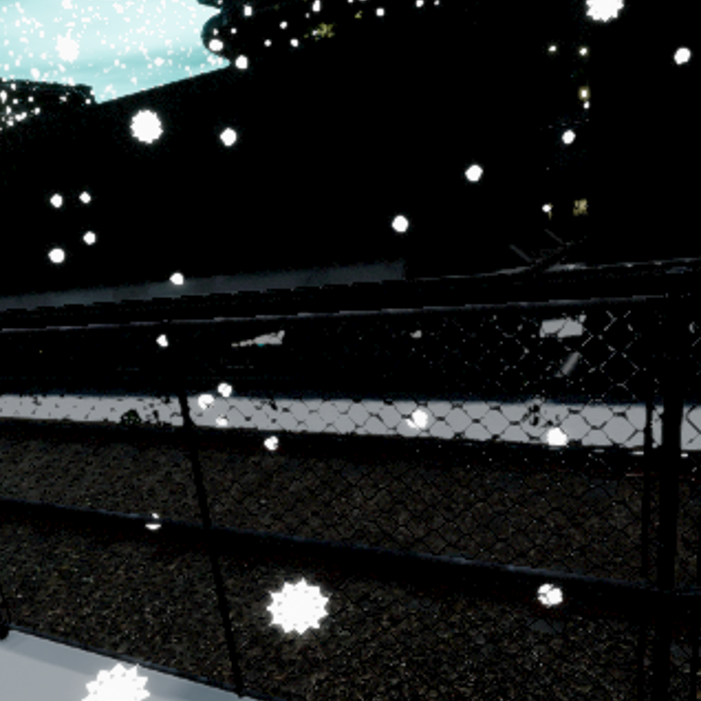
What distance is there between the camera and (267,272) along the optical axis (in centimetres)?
927

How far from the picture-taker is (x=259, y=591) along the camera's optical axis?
15.1 ft

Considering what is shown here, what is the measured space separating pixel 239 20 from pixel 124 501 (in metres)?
23.9

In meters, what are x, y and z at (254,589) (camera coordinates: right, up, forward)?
(-0.67, -1.67, 4.62)

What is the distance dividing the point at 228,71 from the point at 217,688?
734 cm

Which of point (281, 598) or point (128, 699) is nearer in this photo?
point (128, 699)

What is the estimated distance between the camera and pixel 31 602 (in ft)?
16.1

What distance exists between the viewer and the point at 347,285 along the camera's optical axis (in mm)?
8653

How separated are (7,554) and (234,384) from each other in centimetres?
495

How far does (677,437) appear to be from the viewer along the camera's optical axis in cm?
238

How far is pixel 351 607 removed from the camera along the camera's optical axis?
169 inches

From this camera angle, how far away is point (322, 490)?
6267 millimetres

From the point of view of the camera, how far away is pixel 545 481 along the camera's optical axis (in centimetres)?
592

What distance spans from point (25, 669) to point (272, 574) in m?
1.74

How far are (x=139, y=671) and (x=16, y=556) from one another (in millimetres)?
2160

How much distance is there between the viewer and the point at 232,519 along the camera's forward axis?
5.84 metres

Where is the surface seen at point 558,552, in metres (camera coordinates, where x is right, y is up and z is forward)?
(1.40, -1.41, 4.77)

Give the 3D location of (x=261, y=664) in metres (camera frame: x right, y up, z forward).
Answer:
(-0.54, -1.88, 3.93)

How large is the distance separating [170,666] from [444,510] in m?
2.51
